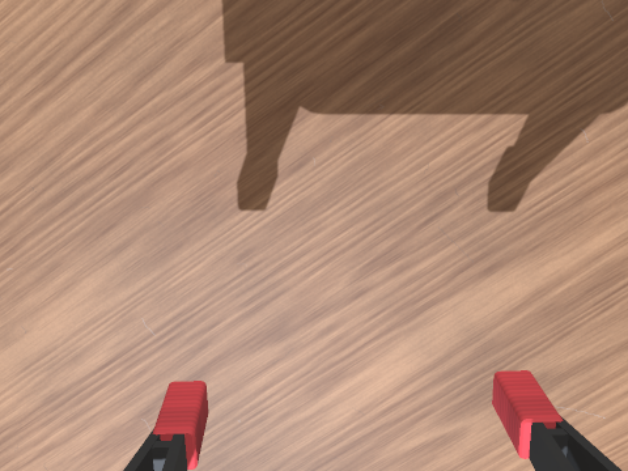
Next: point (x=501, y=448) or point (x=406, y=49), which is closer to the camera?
Point (x=406, y=49)
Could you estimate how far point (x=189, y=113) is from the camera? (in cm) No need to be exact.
20 cm
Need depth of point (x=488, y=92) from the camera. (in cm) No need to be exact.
19 cm
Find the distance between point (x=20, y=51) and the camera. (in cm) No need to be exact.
19 cm
